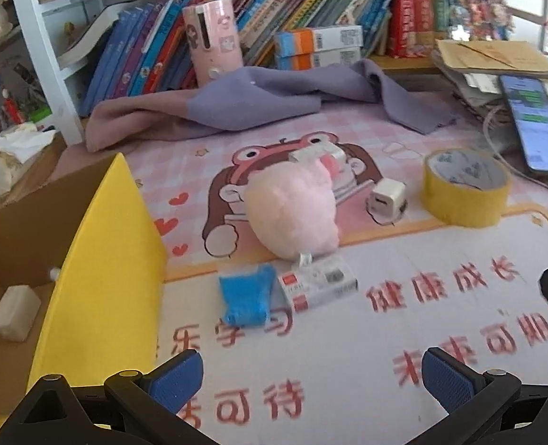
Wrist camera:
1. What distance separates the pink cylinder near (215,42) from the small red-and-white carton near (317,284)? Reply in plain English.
Straight-line distance, the pink cylinder near (215,42) to the small red-and-white carton near (317,284): 44.4 cm.
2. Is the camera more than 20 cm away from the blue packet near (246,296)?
Yes
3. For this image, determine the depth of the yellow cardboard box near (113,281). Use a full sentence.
The camera is separated from the yellow cardboard box near (113,281) by 21.8 cm.
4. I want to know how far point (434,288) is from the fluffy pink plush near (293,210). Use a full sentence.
The distance of point (434,288) from the fluffy pink plush near (293,210) is about 12.8 cm.
